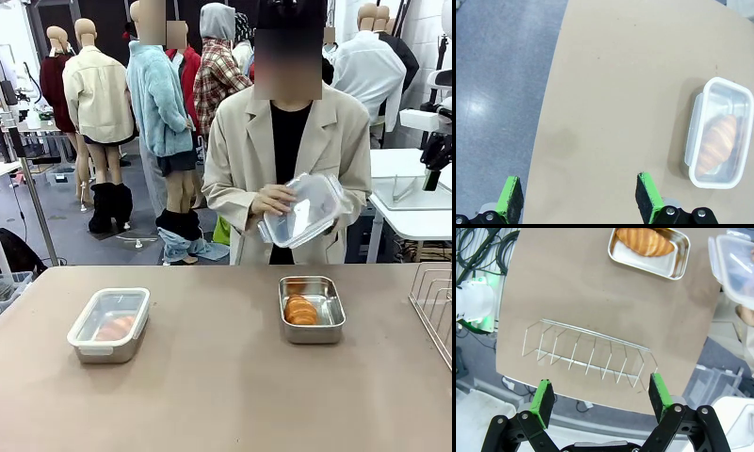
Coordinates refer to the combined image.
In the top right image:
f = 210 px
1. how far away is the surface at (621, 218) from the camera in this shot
~14.4 inches
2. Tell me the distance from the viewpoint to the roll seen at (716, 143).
~15.6 inches
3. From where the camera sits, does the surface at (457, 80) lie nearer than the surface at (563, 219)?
Nope
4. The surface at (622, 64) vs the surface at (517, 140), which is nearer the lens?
The surface at (622, 64)
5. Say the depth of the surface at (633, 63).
~14.6 inches
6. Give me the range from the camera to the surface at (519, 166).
~44.7 inches
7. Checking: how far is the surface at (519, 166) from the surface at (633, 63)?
~40.3 inches
